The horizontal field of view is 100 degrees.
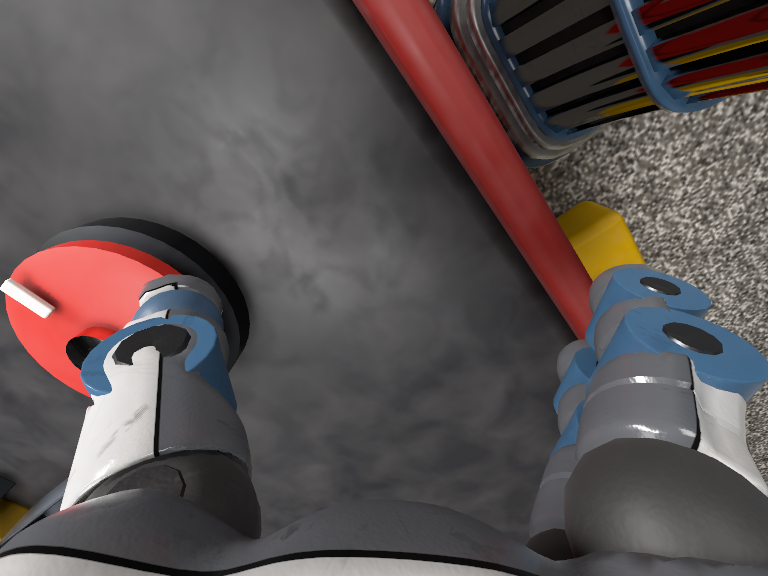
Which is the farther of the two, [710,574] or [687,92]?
[687,92]

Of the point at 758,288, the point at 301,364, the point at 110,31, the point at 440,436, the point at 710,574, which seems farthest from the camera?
the point at 758,288

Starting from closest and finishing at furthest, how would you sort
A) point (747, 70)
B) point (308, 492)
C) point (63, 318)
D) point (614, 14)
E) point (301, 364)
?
point (63, 318)
point (301, 364)
point (308, 492)
point (747, 70)
point (614, 14)

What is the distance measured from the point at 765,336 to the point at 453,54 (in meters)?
1.794

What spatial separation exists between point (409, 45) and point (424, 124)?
42 mm

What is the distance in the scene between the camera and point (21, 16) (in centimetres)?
14.0

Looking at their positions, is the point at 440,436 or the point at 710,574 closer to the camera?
the point at 710,574

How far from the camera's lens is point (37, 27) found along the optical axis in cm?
14.2

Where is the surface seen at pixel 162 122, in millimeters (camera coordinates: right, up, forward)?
(-108, 81, 158)

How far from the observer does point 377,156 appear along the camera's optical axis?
164mm

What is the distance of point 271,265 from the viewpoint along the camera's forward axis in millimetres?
193

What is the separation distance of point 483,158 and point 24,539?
154 mm

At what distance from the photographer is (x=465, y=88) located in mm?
125

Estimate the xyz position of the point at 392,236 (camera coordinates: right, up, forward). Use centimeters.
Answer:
(0.5, 2.9, 18.4)

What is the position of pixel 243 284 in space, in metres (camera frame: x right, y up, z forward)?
(-0.086, 0.002, 0.199)

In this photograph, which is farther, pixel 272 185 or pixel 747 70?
pixel 747 70

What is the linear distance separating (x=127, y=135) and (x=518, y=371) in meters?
0.269

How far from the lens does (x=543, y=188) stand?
973 millimetres

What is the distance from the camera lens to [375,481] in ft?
0.949

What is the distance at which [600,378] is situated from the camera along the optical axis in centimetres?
6.4

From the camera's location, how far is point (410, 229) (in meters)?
0.182

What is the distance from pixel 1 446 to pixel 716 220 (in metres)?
1.587

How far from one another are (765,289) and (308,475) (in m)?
1.626
